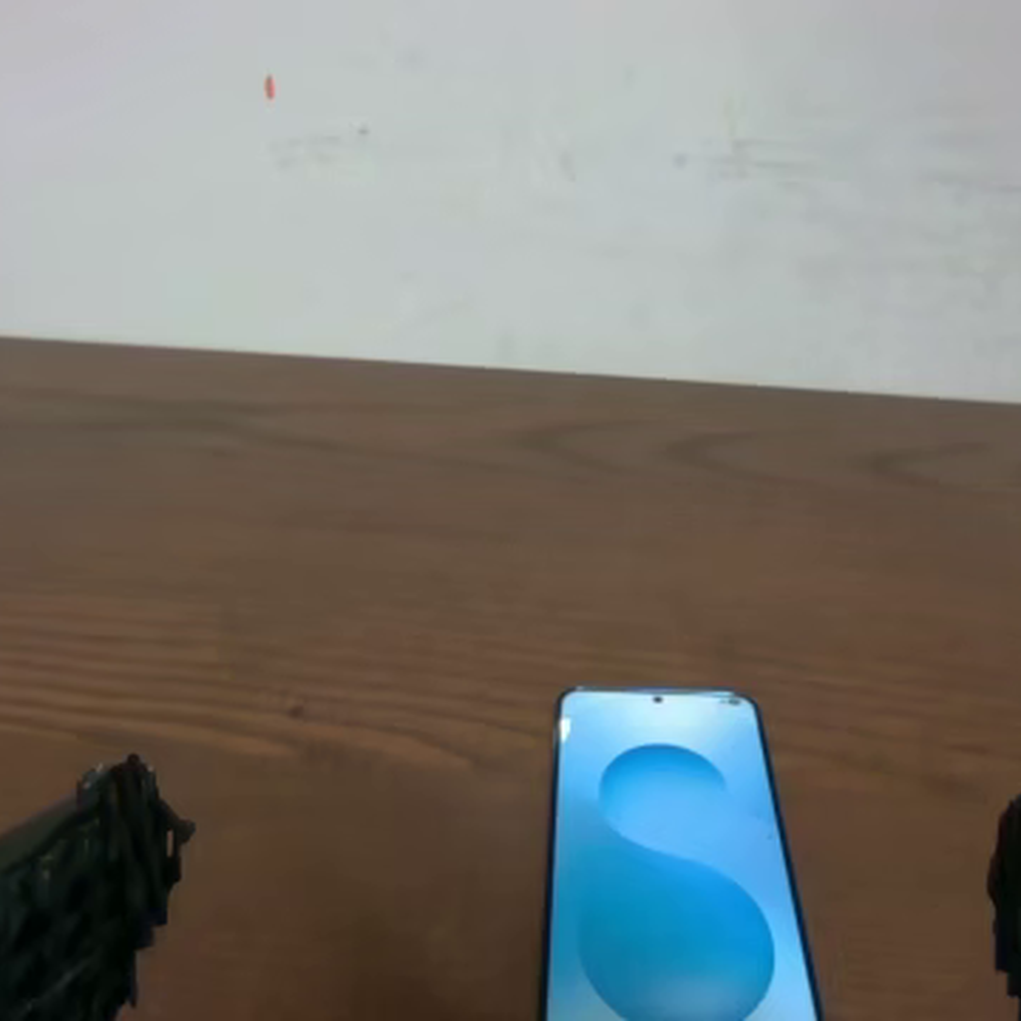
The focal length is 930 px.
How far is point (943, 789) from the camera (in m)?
0.324
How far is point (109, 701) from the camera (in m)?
0.335
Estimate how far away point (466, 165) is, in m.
0.548
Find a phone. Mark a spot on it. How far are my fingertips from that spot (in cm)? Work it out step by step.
Where the fingertips would meet: pixel (574, 838), depth ≈ 9.5 cm
Phone: pixel (673, 917), depth ≈ 26.6 cm
Ahead = object depth - fingertip depth = 26.6 - 9.5 = 17.1 cm
Right of the fingertips ≈ 2.7 cm
Down from the fingertips ≈ 8.4 cm
Total distance = √(ahead² + right² + down²) = √(17.1² + 2.7² + 8.4²) = 19.2 cm
